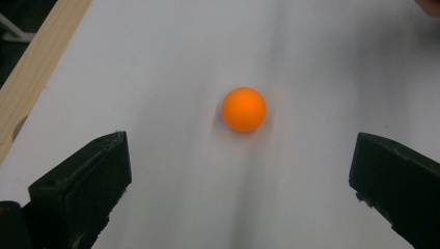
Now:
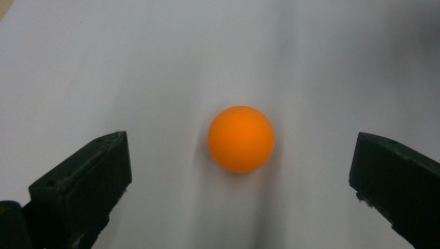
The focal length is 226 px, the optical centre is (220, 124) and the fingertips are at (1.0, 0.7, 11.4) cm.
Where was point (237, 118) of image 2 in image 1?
[240, 95]
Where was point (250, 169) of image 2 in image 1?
[249, 128]
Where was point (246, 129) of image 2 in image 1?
[246, 103]
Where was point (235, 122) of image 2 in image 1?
[239, 97]
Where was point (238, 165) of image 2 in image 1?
[240, 127]
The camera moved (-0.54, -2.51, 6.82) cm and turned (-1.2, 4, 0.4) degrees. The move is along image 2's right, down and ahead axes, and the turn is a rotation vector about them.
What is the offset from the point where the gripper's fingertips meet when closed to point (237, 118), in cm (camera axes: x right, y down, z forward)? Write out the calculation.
Same point in image 1: (240, 95)
Lens distortion: small
With the camera's turn undone = (240, 95) rotated by (1.2, -4, -0.4) degrees = (224, 90)
Shift in y = 90 - 118 = -28 px
Pixels from centre = 90 - 124 = -34 px
Depth = (focal length * move down - pixels from centre * move ahead) / shift = (226 * (-2.51) - (-34) * 6.82) / (-28) = (-567.26 - (-231.88)) / (-28) = -335.38 / (-28) = 12.0 cm
Right of the camera = (x - centre x) * depth / focal length = (237 - 220) * 12.0 / 226 = 0.9 cm
Down from the camera = (y - centre y) * depth / focal length = (118 - 124) * 12.0 / 226 = -0.3 cm
From the fingertips = (right, down, depth) - fingertips = (0.9, -0.3, 12.0) - (1.0, 0.7, 11.4) = (-0.1, -1.0, 0.6) cm
Would the fingertips close on that exact spot? maybe
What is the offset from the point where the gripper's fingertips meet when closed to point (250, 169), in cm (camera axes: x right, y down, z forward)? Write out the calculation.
Same point in image 1: (249, 128)
Lens distortion: small
With the camera's turn undone = (249, 128) rotated by (1.2, -4, -0.4) degrees = (233, 123)
Shift in y = 123 - 169 = -46 px
Pixels from centre = 123 - 124 = -1 px
Depth = (focal length * move down - pixels from centre * move ahead) / shift = (226 * (-2.51) - (-1) * 6.82) / (-46) = (-567.26 - (-6.82)) / (-46) = -560.44 / (-46) = 12.2 cm
Right of the camera = (x - centre x) * depth / focal length = (250 - 220) * 12.2 / 226 = 1.6 cm
Down from the camera = (y - centre y) * depth / focal length = (169 - 124) * 12.2 / 226 = 2.4 cm
From the fingertips = (right, down, depth) - fingertips = (1.6, 2.4, 12.2) - (1.0, 0.7, 11.4) = (0.6, 1.7, 0.8) cm
Would the fingertips close on that exact spot? no
